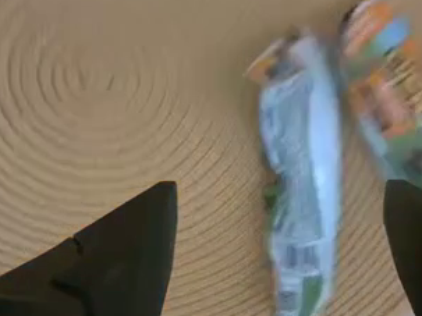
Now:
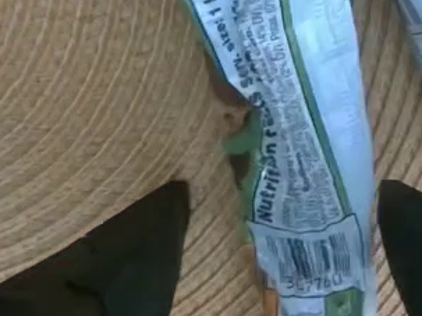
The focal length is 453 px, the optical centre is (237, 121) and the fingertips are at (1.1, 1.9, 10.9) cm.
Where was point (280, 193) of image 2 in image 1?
[287, 220]
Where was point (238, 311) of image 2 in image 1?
[252, 282]
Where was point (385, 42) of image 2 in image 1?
[356, 156]
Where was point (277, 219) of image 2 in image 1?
[284, 232]
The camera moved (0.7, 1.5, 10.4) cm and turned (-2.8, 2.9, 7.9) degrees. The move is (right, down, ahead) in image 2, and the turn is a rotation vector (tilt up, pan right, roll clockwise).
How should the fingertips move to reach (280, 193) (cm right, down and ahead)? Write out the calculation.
Same point in image 1: (287, 220)
Lens distortion: small
With the camera's turn undone = (287, 220) rotated by (2.8, -2.9, -7.9) degrees = (275, 191)
Parallax in x = 275 - 280 = -5 px, too small to triangulate
Depth by eye: about 8.8 cm
Right of the camera = (x - centre x) * depth / focal length = (280 - 237) * 8.8 / 453 = 0.8 cm
Down from the camera = (y - centre y) * depth / focal length = (193 - 121) * 8.8 / 453 = 1.4 cm
From the fingertips = (right, down, depth) - fingertips = (0.8, 1.4, 8.8) - (1.1, 1.9, 10.9) = (-0.3, -0.5, -2.1) cm
Is that point where the fingertips would close? maybe
